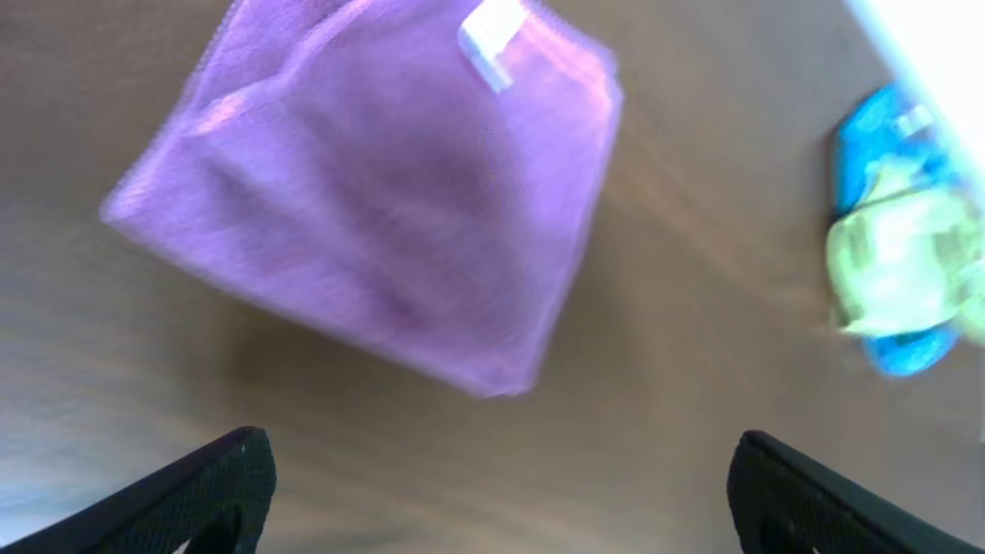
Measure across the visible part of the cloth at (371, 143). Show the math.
Physical size ≈ 15.8 cm
Edges: (196, 71), (587, 232)
Size in the image = √((587 - 196)² + (232 - 71)²) = 423 px
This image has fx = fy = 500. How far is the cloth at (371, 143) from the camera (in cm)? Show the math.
Depth = focal length · physical size / size in the image = 500 · 15.8 / 423 = 18.7 cm
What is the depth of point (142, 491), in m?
0.067
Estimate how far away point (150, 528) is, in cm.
6.4
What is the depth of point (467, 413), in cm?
20.3
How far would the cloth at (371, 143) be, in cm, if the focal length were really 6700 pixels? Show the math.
Depth = focal length · physical size / size in the image = 6700 · 15.8 / 423 = 250.3 cm
